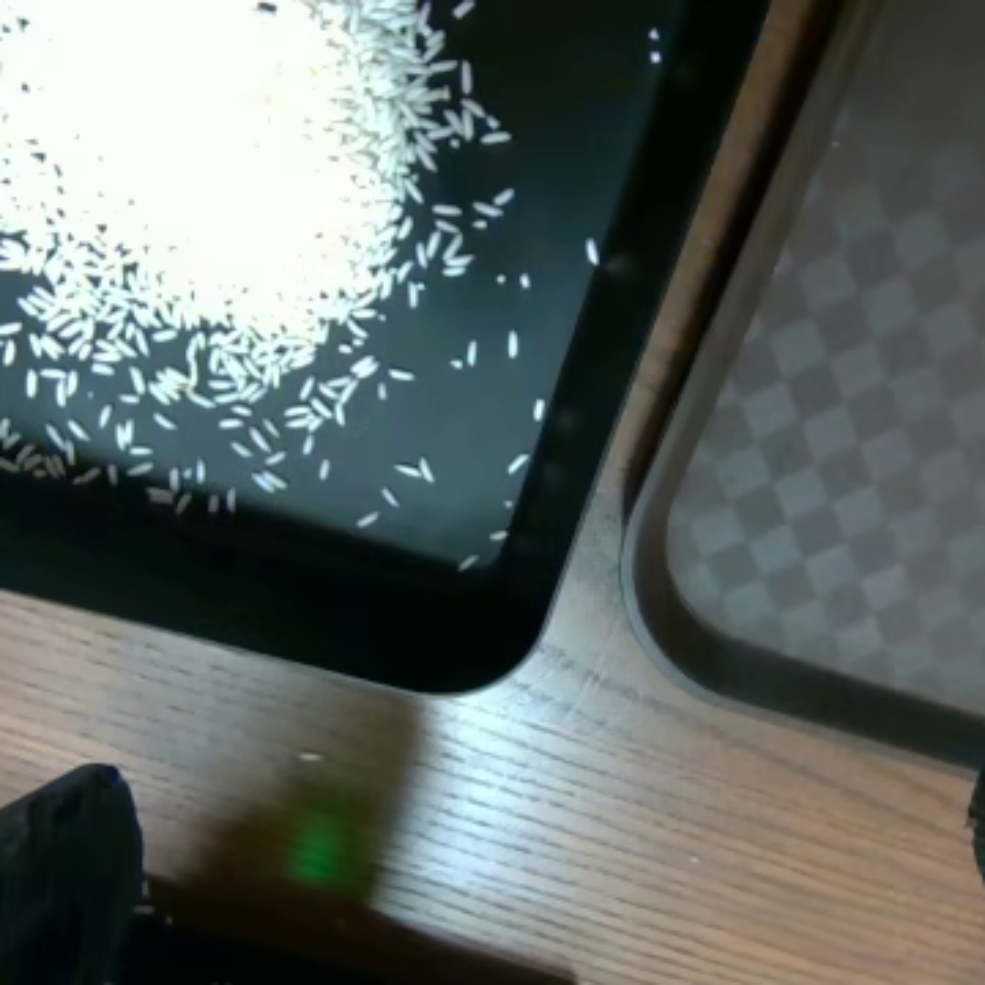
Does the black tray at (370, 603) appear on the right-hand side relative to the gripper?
nope
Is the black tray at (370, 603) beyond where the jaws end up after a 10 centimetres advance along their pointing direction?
yep
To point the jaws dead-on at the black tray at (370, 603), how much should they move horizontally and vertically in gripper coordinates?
left: 4.7 centimetres and down: 5.7 centimetres
